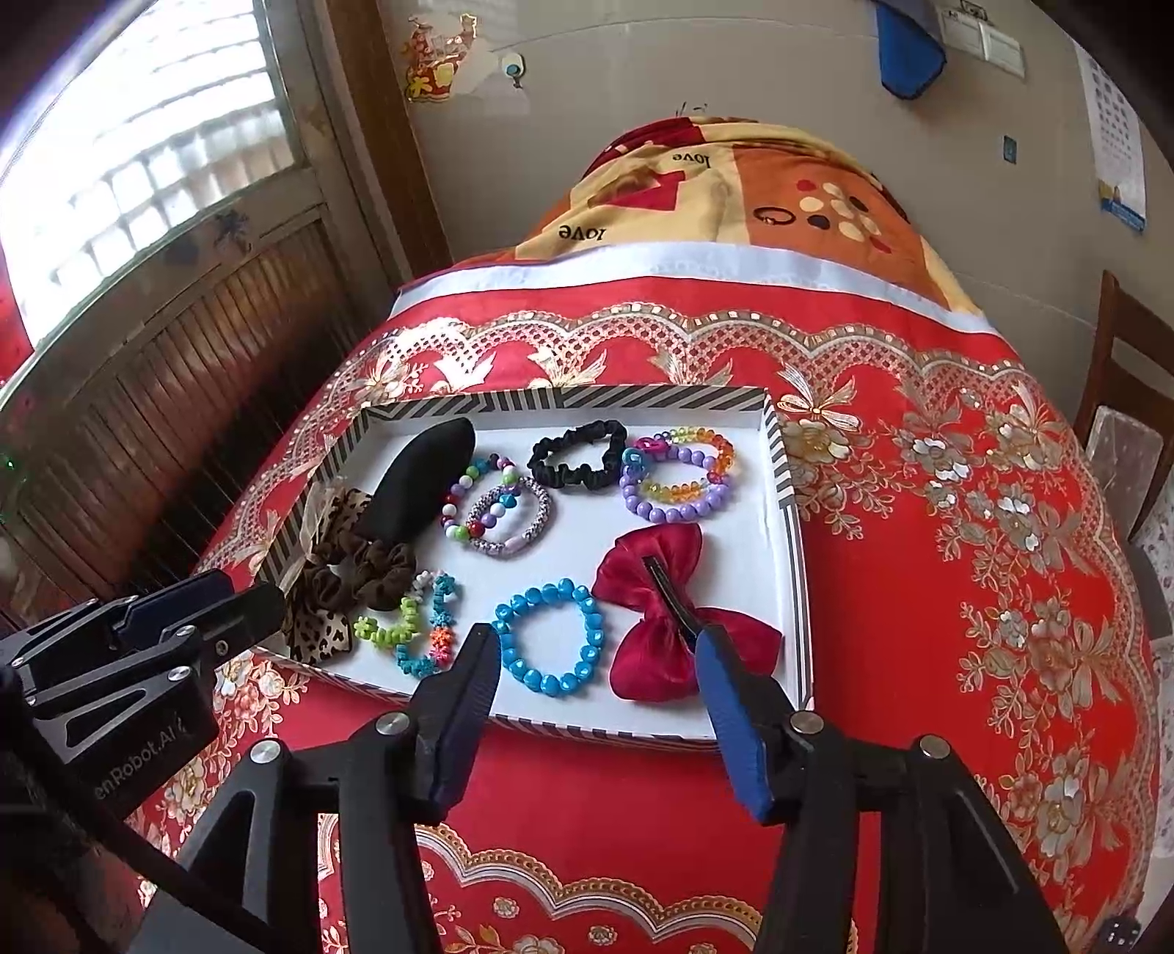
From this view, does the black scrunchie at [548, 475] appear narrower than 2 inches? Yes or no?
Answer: no
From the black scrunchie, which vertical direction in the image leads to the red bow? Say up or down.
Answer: down
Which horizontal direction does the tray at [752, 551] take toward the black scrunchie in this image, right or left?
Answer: left
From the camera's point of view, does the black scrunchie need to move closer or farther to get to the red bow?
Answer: closer
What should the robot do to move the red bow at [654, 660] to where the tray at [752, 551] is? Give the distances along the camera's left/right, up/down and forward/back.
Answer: 2.5 inches to the right; 1.8 inches up; 1.9 inches forward
